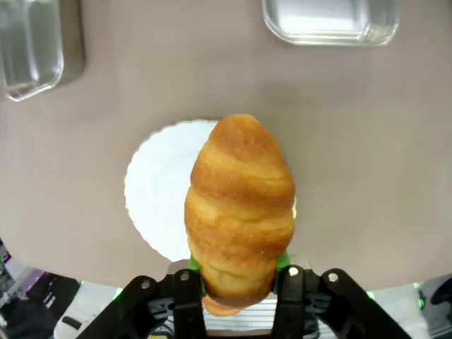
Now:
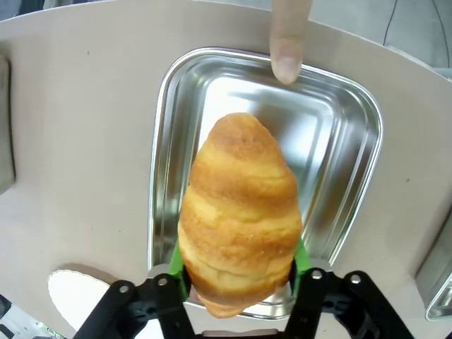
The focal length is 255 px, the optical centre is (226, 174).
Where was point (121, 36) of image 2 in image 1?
out of view
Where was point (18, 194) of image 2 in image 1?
[87, 82]
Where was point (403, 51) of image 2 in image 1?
out of view
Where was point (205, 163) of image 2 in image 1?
moved
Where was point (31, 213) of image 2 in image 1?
[104, 94]
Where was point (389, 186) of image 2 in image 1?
out of view
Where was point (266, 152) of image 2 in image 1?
moved
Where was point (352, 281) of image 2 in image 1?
on the gripper
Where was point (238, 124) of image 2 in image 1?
moved
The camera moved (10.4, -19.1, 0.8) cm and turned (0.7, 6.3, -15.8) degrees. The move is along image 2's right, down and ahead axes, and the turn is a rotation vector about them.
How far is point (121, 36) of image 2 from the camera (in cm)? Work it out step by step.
Same point in image 1: out of view, so can't triangulate
Estimated depth ≈ 17.2 cm
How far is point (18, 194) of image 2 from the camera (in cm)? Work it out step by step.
Same point in image 1: (87, 82)
Lens distortion: too large to triangulate
Estimated depth ≈ 25.7 cm
